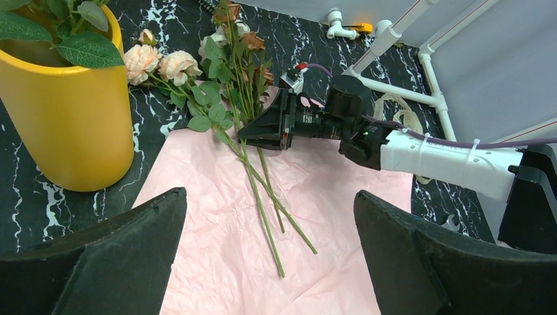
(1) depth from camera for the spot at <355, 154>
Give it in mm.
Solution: 492 millimetres
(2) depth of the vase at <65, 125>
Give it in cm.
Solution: 24.8 centimetres
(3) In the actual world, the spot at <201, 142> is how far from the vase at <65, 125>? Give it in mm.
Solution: 258 millimetres
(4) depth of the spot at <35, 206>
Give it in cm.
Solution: 38.0 centimetres
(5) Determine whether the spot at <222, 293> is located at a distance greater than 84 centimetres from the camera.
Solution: nope
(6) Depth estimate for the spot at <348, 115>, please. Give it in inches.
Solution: 19.3 inches
